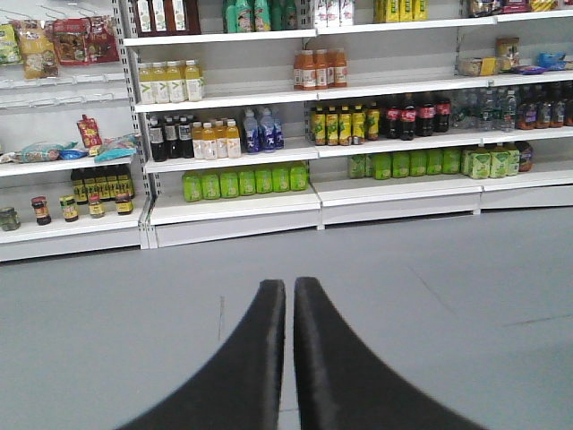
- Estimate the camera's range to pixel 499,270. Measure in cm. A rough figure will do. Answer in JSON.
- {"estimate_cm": 194}
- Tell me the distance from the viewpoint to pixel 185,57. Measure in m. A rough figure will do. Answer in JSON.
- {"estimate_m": 2.35}
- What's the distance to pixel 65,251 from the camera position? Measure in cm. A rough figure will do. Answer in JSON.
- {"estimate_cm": 223}
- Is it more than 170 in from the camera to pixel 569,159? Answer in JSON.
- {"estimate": false}
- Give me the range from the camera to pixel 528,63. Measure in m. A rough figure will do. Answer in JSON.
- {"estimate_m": 2.67}
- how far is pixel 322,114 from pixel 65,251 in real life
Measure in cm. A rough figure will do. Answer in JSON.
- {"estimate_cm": 148}
